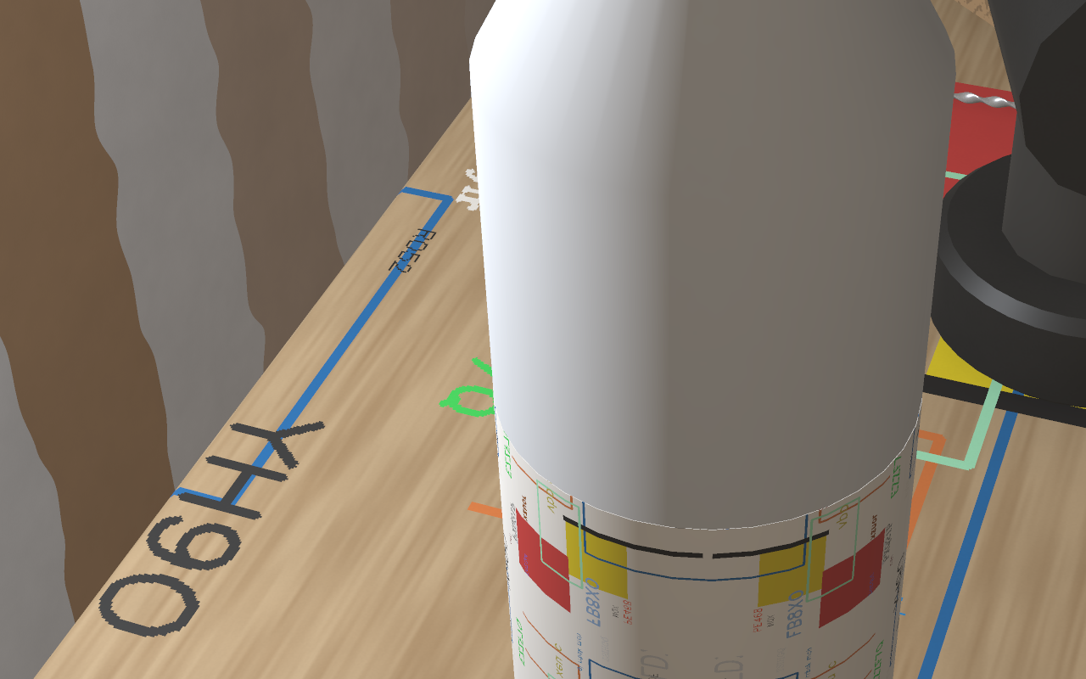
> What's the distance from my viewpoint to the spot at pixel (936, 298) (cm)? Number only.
65.9
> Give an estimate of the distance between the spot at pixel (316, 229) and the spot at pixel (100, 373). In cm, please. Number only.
26.0
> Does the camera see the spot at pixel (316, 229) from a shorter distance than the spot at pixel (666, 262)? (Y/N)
N
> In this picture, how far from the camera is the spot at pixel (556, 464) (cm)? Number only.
39.3
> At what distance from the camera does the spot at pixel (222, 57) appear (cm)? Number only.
119.0
